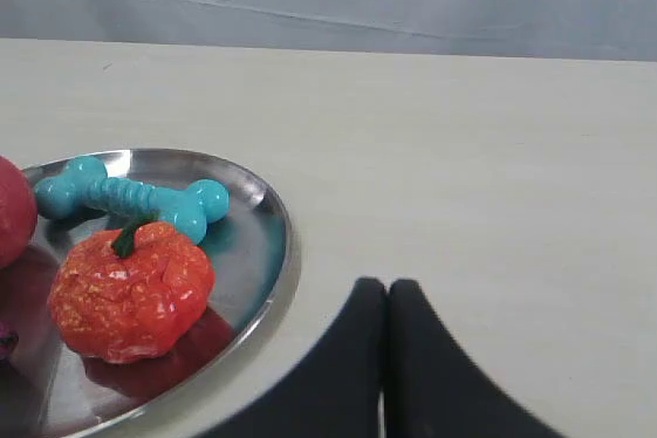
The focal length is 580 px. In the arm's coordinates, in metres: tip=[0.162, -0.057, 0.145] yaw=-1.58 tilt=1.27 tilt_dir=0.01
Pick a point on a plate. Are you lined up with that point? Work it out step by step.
Plate: at (264, 253)
Spot straight below the gripper: below the image
Gap right in the image: about -0.081 m
Gap up in the image: about 0.198 m
Image right, in the arm's axes = (cos(yaw), sin(yaw)) = (cos(-1.58), sin(-1.58)) = (-0.009, -1.000)
Image up, in the arm's axes = (-sin(yaw), cos(yaw)) = (1.000, -0.009)
Move = gap right * image right + gap up * image up = -0.081 * (-0.009, -1.000) + 0.198 * (1.000, -0.009) = (0.199, 0.079) m
Goal = tip + move = (0.162, -0.057) + (0.199, 0.079) = (0.361, 0.022) m
Distance to move = sqrt(0.199^2 + 0.079^2) = 0.214 m
Lined up (within 0.02 m)? 0.214 >= 0.02, so no
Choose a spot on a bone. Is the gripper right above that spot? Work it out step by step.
Bone: at (131, 199)
Spot straight below the gripper: below the image
Gap right in the image: about -0.174 m
Gap up in the image: about 0.234 m
Image right, in the arm's axes = (cos(yaw), sin(yaw)) = (cos(-1.58), sin(-1.58)) = (-0.009, -1.000)
Image up, in the arm's axes = (-sin(yaw), cos(yaw)) = (1.000, -0.009)
Move = gap right * image right + gap up * image up = -0.174 * (-0.009, -1.000) + 0.234 * (1.000, -0.009) = (0.236, 0.172) m
Goal = tip + move = (0.162, -0.057) + (0.236, 0.172) = (0.398, 0.115) m
Distance to move = sqrt(0.236^2 + 0.172^2) = 0.292 m
Lined up (within 0.02 m)? 0.292 >= 0.02, so no
